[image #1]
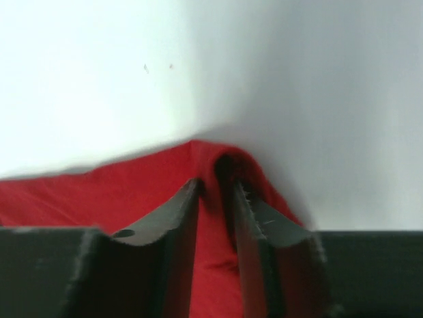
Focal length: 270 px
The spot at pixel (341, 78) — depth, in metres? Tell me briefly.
Maybe 0.13 metres.

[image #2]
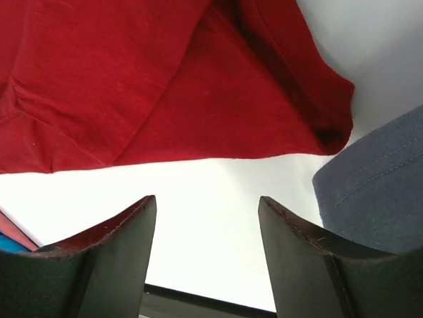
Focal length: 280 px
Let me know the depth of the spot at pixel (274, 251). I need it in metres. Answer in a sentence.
The camera is 0.11 metres from the spot at pixel (274, 251).

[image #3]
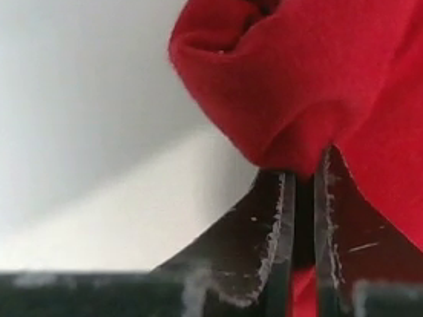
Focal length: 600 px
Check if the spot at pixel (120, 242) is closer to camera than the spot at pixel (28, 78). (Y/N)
N.

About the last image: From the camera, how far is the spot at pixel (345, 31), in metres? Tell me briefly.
Approximately 0.16 metres.

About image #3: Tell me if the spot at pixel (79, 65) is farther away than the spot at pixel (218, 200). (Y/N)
N.

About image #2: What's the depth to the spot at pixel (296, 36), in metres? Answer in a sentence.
That's 0.15 metres.

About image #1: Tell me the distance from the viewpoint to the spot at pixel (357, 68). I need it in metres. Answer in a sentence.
It's about 0.12 metres away.

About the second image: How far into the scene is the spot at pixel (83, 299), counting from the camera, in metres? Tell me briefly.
Somewhere near 0.06 metres.

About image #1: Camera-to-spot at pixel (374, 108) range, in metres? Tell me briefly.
0.13 metres from the camera.

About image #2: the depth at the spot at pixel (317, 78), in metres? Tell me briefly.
0.17 metres or so.

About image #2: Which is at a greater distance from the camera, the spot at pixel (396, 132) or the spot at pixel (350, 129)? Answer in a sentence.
The spot at pixel (350, 129) is farther.

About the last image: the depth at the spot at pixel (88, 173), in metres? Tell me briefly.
Depth: 0.17 metres.

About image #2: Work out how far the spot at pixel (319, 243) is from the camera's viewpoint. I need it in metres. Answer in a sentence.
The depth is 0.08 metres.

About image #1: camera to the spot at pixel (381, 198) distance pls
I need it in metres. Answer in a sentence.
It's roughly 0.14 metres from the lens.

